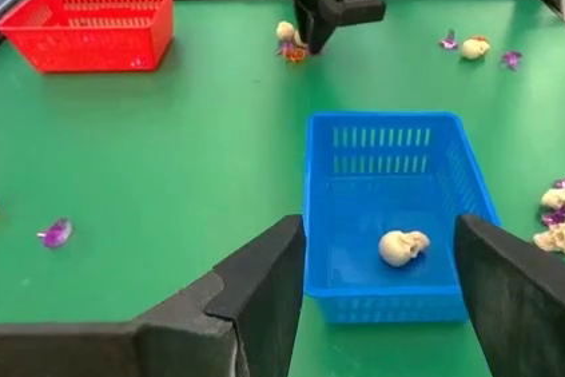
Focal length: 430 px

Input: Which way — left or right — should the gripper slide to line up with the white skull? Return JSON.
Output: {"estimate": "right"}
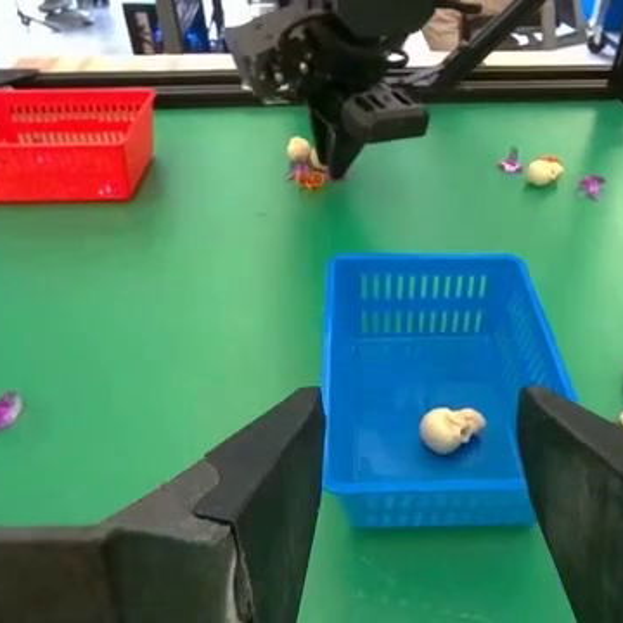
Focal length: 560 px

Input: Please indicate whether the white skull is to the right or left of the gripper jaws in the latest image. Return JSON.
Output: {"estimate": "right"}
